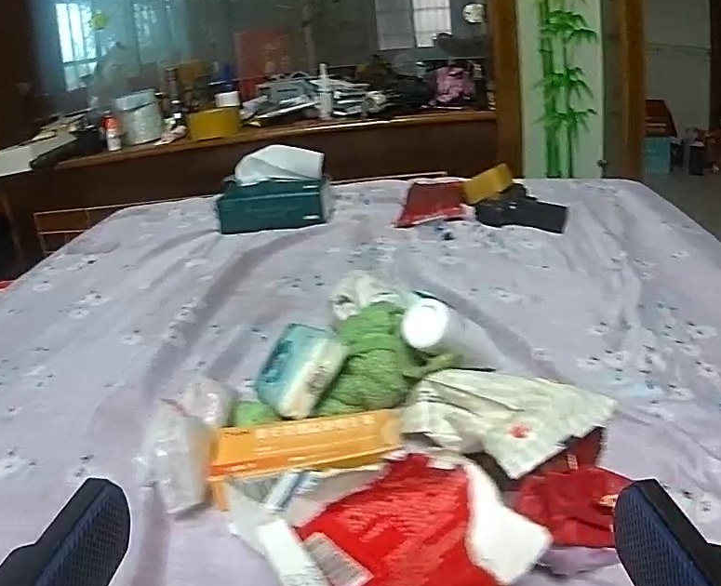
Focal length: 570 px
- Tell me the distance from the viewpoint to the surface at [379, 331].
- 359 mm.
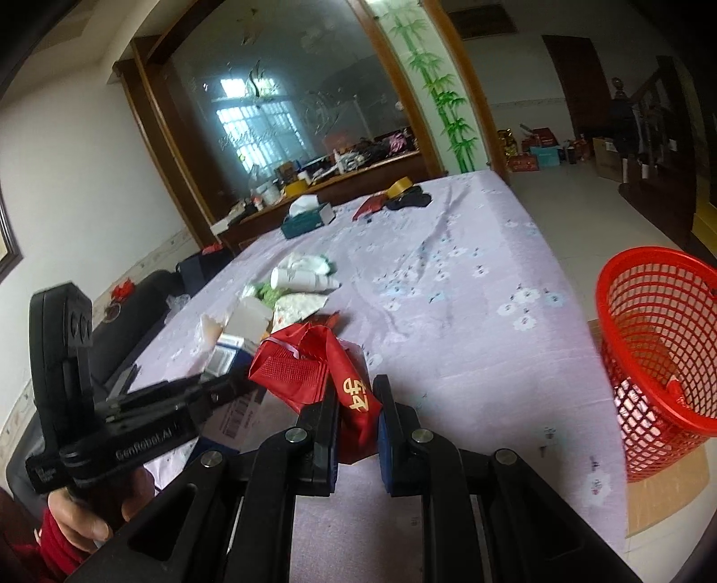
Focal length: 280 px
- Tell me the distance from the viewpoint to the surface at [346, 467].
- 170 mm.
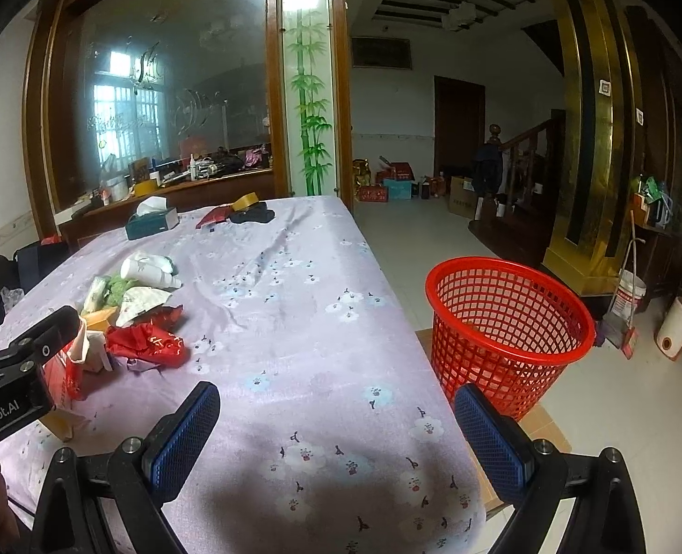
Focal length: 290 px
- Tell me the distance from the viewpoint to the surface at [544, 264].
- 1705 mm.
